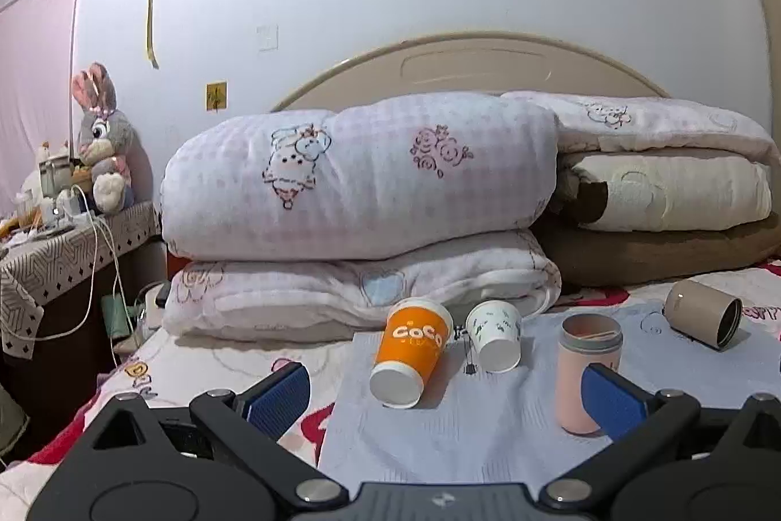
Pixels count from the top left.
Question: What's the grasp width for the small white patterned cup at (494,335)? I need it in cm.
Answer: About 6.6 centimeters, judging by the image.

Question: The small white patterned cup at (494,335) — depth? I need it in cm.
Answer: About 50.4 centimeters.

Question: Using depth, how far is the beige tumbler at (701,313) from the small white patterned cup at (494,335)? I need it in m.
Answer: That's roughly 0.301 meters.

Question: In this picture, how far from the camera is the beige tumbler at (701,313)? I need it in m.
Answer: Its depth is about 0.512 meters.

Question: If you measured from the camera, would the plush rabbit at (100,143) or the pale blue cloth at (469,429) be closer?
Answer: The pale blue cloth is the nearer one.

